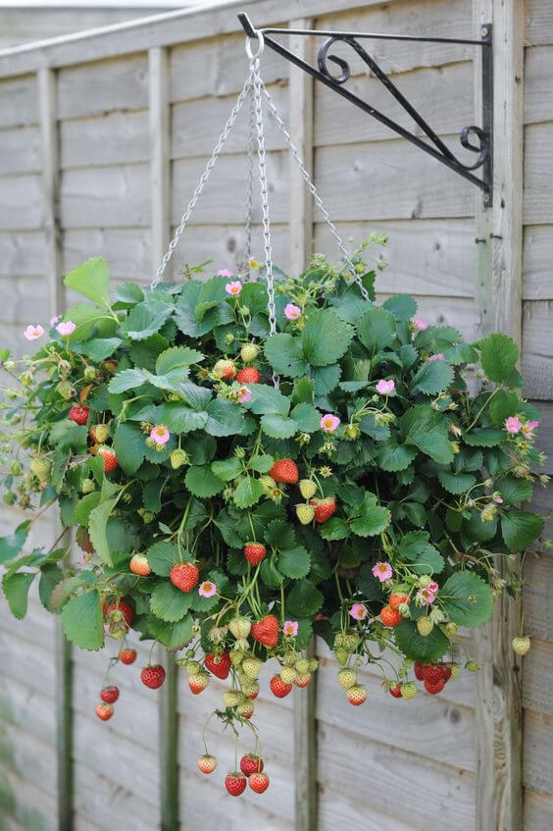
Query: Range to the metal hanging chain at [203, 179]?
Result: 185 cm.
